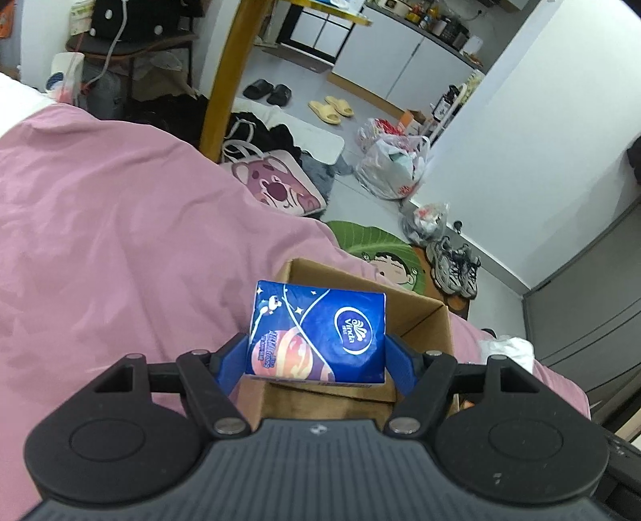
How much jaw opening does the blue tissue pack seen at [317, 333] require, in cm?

Something like 4.4 cm.

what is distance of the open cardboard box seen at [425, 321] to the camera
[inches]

10.8 in.

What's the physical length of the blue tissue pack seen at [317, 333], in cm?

6.4 cm or so.

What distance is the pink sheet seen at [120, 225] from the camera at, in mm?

Roughly 269 mm.

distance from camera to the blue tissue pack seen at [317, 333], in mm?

That's 135 mm.

